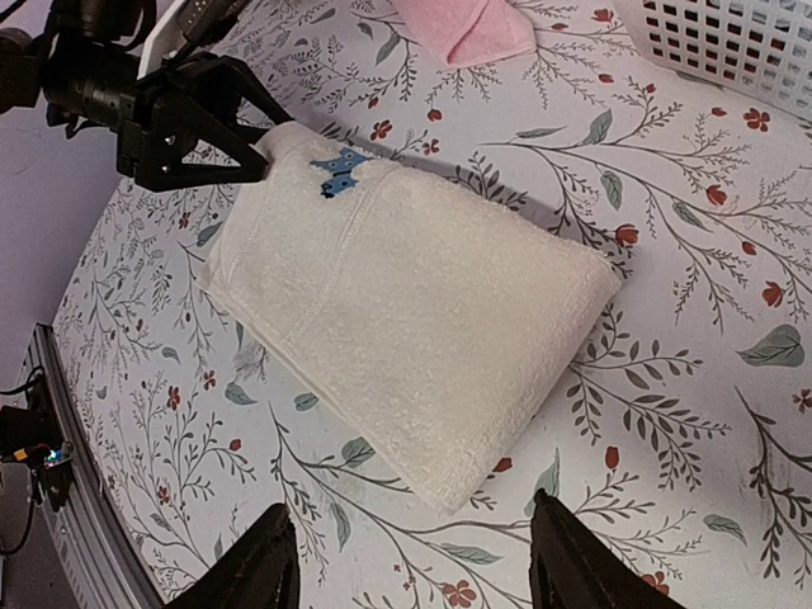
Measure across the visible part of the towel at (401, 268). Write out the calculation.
Actual size ≈ 12.9 cm
Edge pixels: (317, 394), (458, 186)
Size in pixels = √((458 - 317)² + (394 - 186)²) = 251 px
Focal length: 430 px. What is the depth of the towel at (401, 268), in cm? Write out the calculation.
Depth = focal length · actual size / size in pixels = 430 · 12.9 / 251 = 22.1 cm
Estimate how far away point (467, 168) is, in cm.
23.8
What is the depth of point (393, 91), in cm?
28.5
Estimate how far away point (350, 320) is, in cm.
22.0
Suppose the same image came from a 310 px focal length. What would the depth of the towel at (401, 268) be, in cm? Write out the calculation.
Depth = focal length · actual size / size in pixels = 310 · 12.9 / 251 = 15.9 cm
